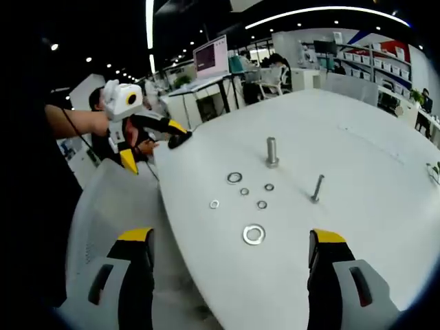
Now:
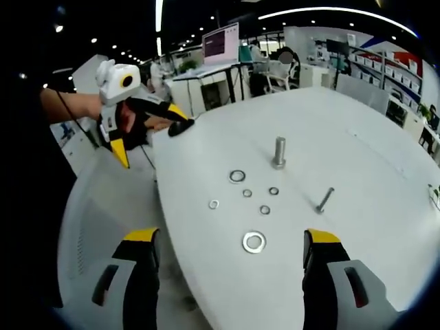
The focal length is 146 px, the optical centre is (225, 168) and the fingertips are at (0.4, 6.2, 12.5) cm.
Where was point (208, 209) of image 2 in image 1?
[209, 209]
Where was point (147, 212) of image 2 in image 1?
[152, 220]
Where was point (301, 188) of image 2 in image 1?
[295, 181]
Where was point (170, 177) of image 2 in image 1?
[173, 184]
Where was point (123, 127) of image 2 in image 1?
[129, 141]
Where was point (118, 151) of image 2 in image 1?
[127, 159]
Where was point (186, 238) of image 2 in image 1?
[190, 238]
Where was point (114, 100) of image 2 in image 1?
[120, 116]
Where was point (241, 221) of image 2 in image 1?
[240, 216]
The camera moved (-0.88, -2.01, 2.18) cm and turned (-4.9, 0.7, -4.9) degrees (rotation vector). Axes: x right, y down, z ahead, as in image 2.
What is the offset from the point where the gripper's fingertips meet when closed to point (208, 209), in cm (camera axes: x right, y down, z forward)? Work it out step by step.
Same point in image 1: (209, 209)
Lens distortion: small
Corrected for the turn = (209, 209) rotated by (4.9, -0.7, 4.9) degrees = (205, 194)
Shift in y = 194 - 209 = -15 px
Pixels from centre = 194 - 168 = 26 px
Depth = (focal length * move down - pixels from centre * move ahead) / shift = (146 * (-2.01) - 26 * 2.18) / (-15) = (-293.46 - 56.68) / (-15) = -350.14 / (-15) = 23.3 cm
Right of the camera ~ -2.7 cm
Down from the camera ~ 6.8 cm
Offset = (right, down, depth) - fingertips = (-2.7, 6.8, 23.3) - (0.4, 6.2, 12.5) = (-3.1, 0.6, 10.8) cm
If I closed now, would that point be between the fingertips? no
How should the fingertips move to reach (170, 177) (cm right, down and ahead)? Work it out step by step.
Same point in image 1: (173, 184)
Lens distortion: too large to triangulate
Depth by eye ~ 31.8 cm
Right of the camera ~ -12.5 cm
Down from the camera ~ 2.0 cm
Offset = (right, down, depth) - fingertips = (-12.5, 2.0, 31.8) - (0.4, 6.2, 12.5) = (-12.9, -4.2, 19.3) cm
If I closed now, would that point be between the fingertips? no
